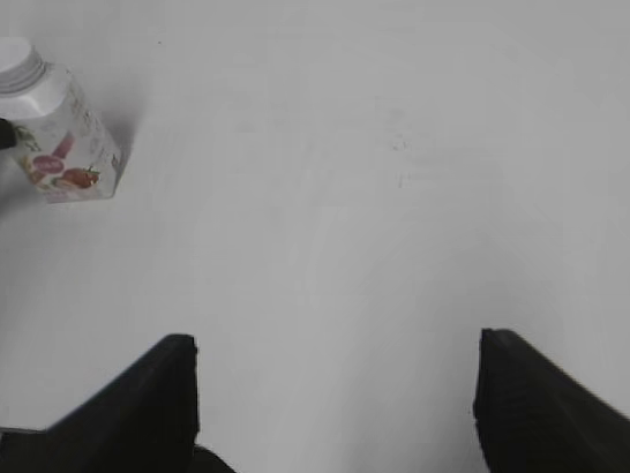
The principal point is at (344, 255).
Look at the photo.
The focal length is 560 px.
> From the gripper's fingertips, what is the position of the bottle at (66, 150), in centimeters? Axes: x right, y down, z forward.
(-18.7, -9.7, 26.6)
